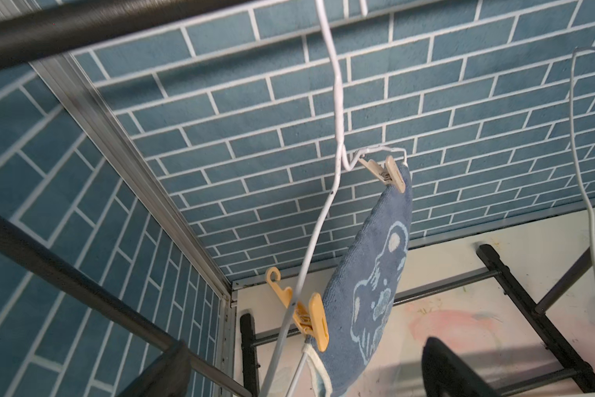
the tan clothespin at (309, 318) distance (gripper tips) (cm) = 12.1
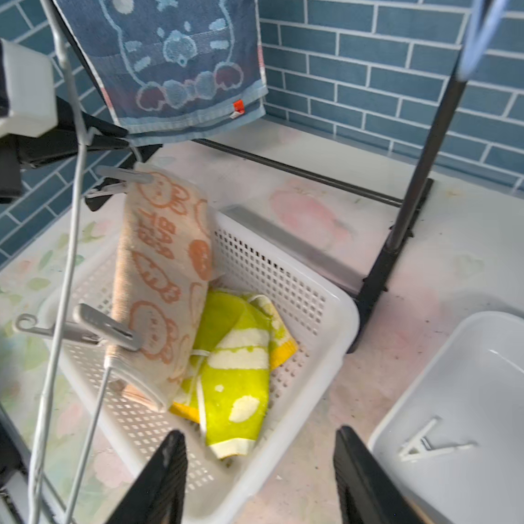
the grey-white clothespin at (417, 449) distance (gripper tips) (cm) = 33.8
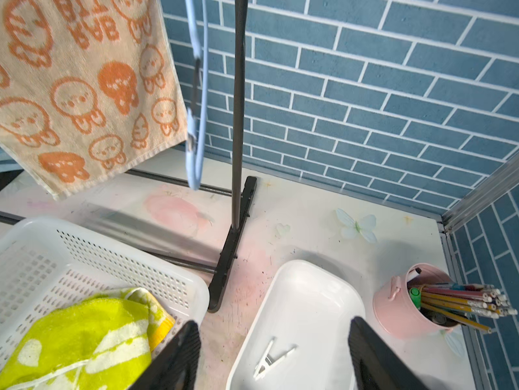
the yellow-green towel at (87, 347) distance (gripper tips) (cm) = 38.0
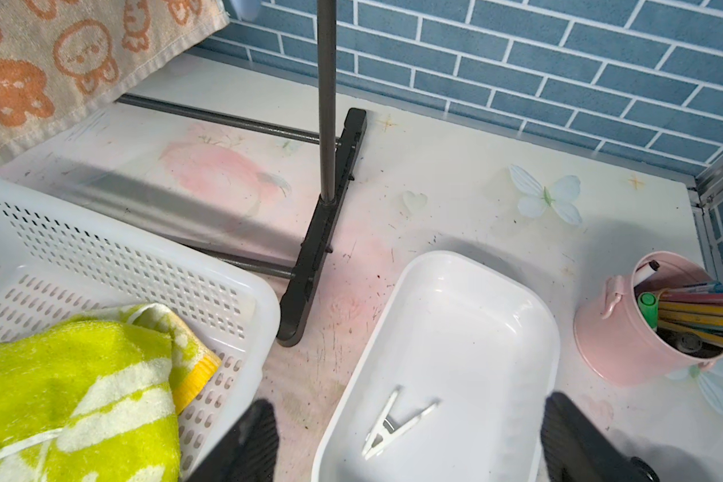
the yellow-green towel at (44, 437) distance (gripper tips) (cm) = 36.8
